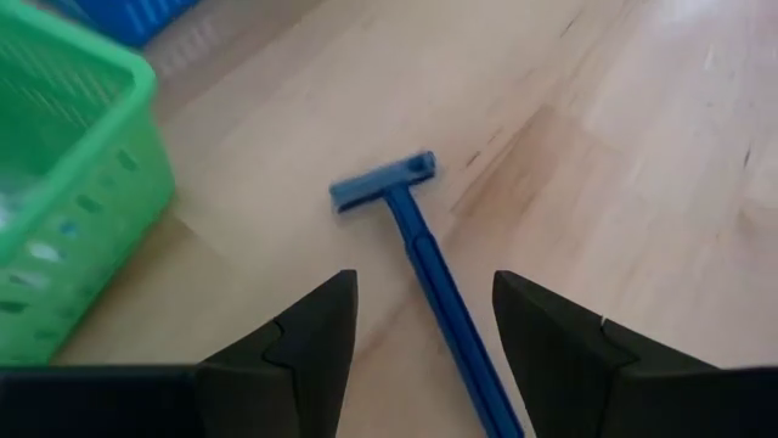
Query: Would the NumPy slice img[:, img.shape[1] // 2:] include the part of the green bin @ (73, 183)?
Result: No
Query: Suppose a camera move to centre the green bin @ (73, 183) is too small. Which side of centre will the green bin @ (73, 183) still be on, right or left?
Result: Left
